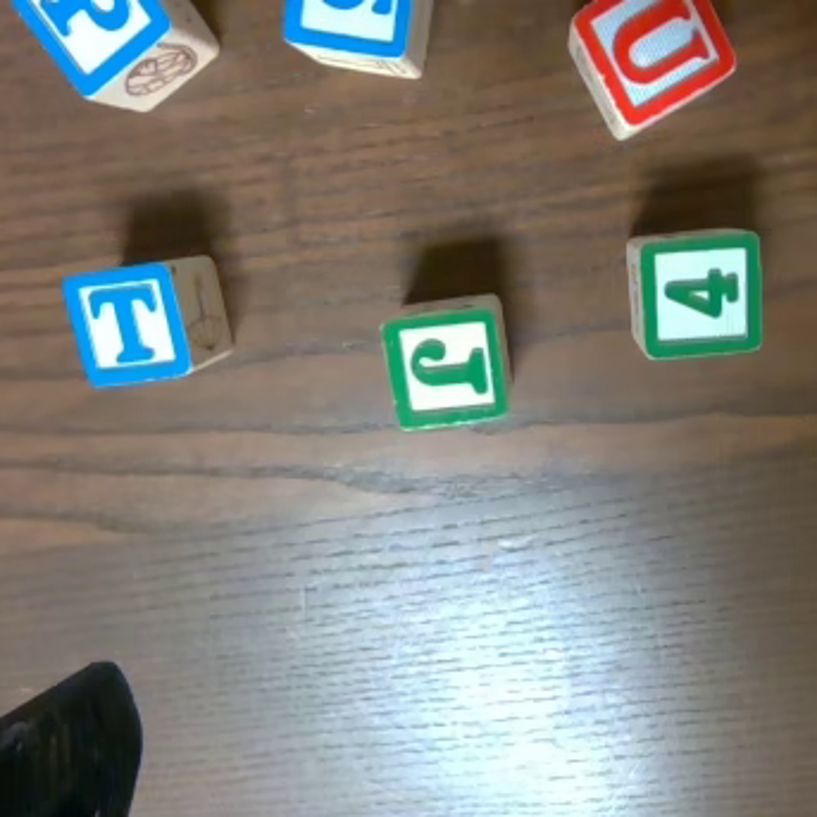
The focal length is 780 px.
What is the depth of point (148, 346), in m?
0.206
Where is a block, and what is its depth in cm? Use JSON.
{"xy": [146, 308], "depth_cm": 20.3}
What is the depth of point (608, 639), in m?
0.258
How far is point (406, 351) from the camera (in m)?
0.203
